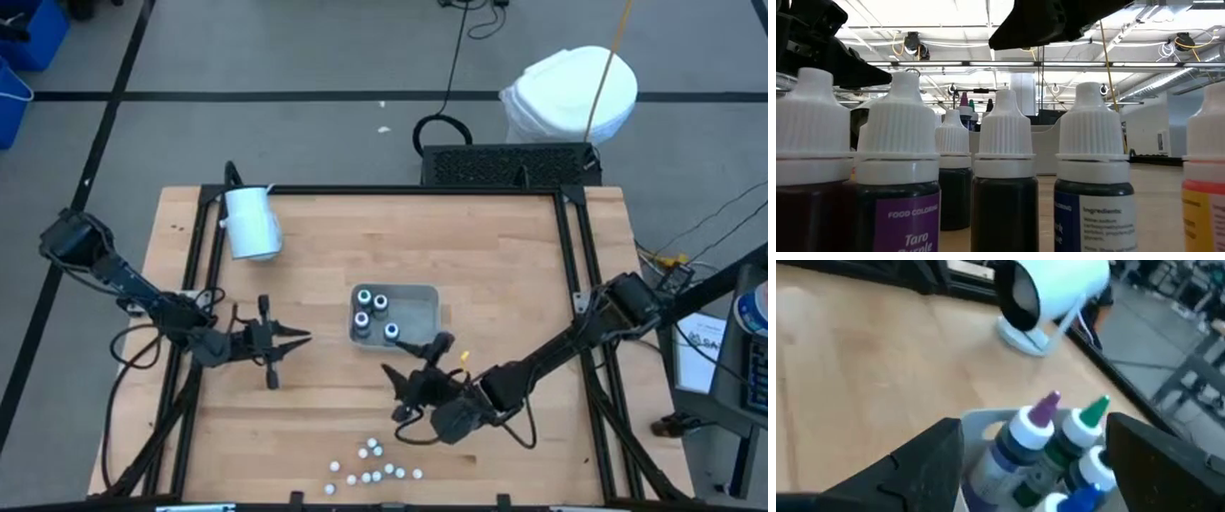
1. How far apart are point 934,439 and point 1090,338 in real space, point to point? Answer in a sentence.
They're about 23.8 in apart.
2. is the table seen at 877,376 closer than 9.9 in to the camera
no
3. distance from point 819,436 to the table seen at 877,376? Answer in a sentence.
That's roughly 3.7 in.
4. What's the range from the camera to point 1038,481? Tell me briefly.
Approximately 10.8 in.
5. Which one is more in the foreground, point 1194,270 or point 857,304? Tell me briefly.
Point 857,304, I think.
